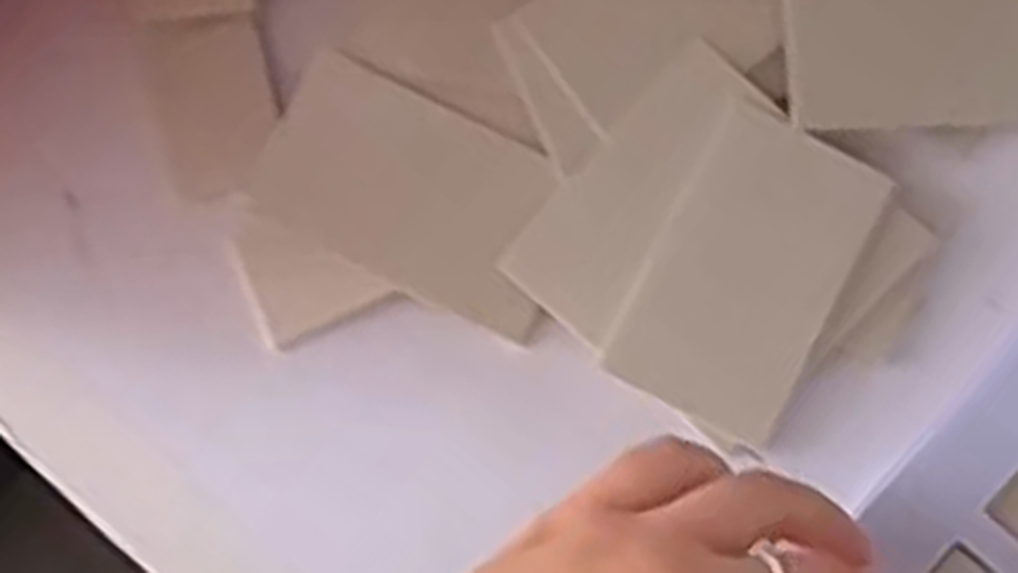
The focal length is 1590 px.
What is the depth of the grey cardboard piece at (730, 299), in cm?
45.9
